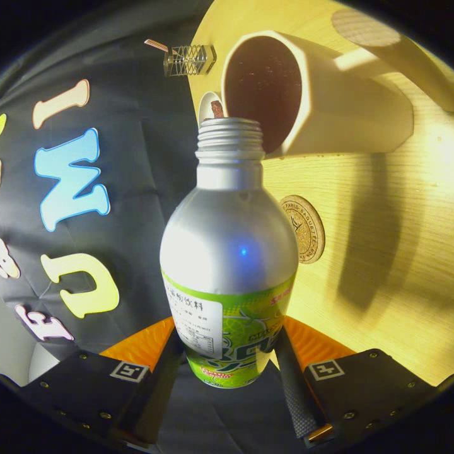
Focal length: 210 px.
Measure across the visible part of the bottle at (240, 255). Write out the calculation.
Physical size ≈ 5.9 cm
Endpoints: (163, 236), (296, 269)
Size in pixels = √((296 − 163)² + (269 − 236)²) = 137 px
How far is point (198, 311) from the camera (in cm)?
8.2
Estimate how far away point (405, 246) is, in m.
0.12
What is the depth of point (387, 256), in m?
0.14
